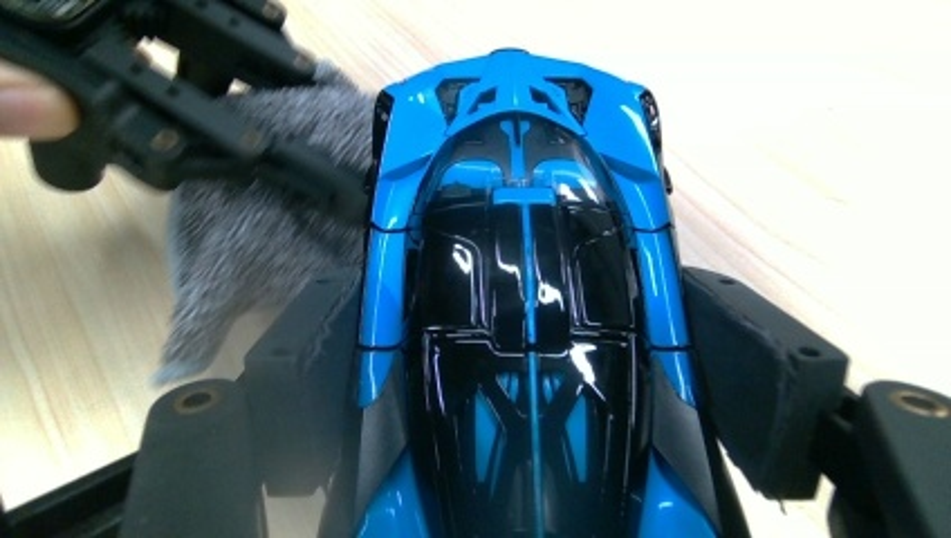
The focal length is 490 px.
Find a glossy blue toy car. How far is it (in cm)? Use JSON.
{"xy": [523, 326], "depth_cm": 7.6}
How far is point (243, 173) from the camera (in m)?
0.15
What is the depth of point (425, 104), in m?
0.10
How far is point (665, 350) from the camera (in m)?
0.08
